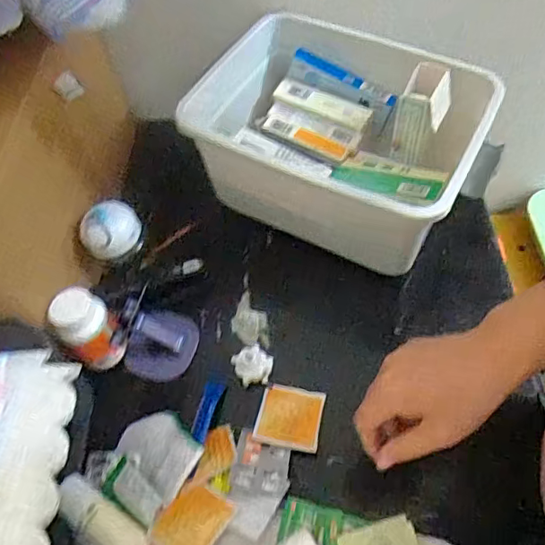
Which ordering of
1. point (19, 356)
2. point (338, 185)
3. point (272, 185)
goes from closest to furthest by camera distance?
point (19, 356) < point (338, 185) < point (272, 185)

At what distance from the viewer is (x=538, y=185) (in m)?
1.019

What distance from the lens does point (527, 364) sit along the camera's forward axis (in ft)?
1.222

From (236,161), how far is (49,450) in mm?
334

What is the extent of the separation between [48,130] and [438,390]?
0.473 m

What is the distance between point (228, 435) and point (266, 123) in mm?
396

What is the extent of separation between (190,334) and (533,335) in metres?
0.394

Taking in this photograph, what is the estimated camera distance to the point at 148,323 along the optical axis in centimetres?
61.1

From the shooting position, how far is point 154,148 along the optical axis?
846mm

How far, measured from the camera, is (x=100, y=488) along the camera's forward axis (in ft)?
1.816

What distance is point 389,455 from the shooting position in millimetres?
425

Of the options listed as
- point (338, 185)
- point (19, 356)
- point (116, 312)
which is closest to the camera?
point (19, 356)

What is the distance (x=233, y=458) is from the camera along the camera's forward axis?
1.778 feet

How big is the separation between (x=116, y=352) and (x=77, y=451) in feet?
0.349

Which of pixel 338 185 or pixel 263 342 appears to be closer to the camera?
pixel 338 185

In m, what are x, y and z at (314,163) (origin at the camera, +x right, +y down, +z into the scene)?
(0.053, -0.138, 0.653)

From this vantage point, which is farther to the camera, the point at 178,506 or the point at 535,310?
the point at 178,506

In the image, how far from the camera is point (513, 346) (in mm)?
375

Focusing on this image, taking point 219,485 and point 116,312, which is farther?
point 116,312

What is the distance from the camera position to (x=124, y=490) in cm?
54.5

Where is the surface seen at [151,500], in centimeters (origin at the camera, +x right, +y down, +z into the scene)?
(-11.5, 21.7, 53.2)

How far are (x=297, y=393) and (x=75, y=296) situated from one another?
0.259m

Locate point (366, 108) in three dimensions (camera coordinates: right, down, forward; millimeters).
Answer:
(125, -219, 683)
